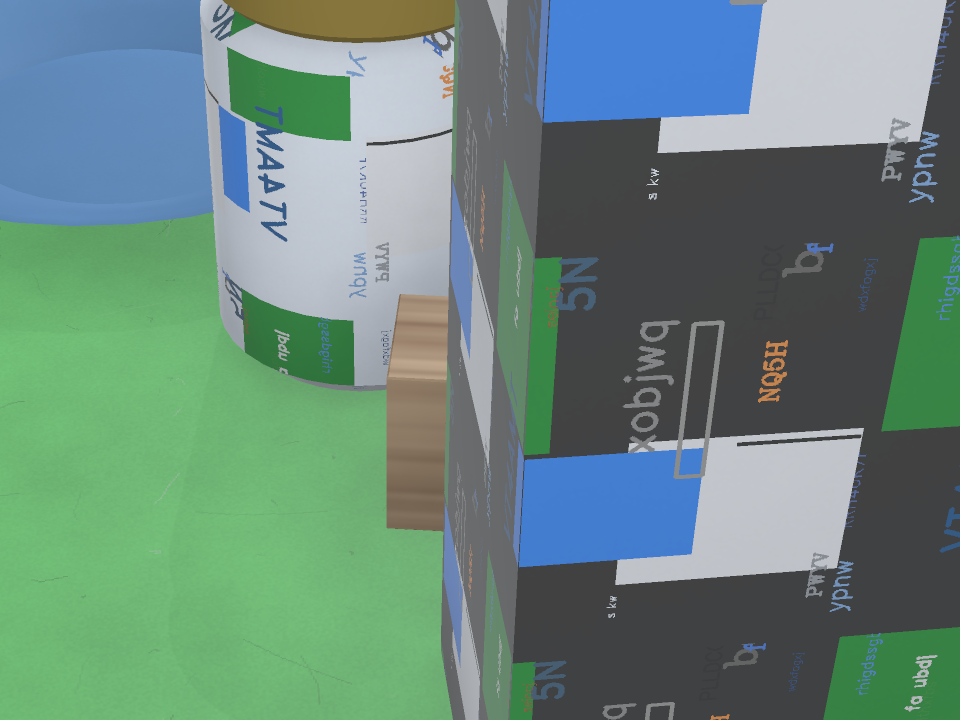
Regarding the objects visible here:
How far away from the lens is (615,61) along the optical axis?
194mm

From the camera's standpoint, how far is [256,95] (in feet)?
1.197

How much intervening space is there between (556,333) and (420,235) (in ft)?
0.556

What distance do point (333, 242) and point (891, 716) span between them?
6.51 inches

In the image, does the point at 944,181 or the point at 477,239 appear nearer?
the point at 944,181

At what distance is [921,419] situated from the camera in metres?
0.230

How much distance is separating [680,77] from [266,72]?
0.584ft

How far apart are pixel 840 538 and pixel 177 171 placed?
0.916ft

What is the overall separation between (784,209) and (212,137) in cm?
20.3

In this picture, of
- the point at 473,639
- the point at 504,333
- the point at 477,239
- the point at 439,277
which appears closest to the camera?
the point at 504,333

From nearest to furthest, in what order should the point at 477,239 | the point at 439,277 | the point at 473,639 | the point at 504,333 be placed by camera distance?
the point at 504,333
the point at 477,239
the point at 473,639
the point at 439,277

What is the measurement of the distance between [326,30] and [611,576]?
0.155m

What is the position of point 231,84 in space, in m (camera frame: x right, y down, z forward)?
(-0.051, -0.056, 0.369)

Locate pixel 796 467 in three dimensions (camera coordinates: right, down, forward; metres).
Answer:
(0.041, 0.014, 0.232)

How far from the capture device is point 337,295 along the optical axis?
1.267ft

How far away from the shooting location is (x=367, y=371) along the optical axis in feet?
1.305

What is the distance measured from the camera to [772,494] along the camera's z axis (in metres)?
0.234

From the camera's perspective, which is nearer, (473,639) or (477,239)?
(477,239)

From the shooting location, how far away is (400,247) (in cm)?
38.1

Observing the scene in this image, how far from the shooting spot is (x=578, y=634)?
0.244 metres

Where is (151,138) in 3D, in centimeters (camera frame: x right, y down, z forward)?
(-8.9, -6.0, 49.2)

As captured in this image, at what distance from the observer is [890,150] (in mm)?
206
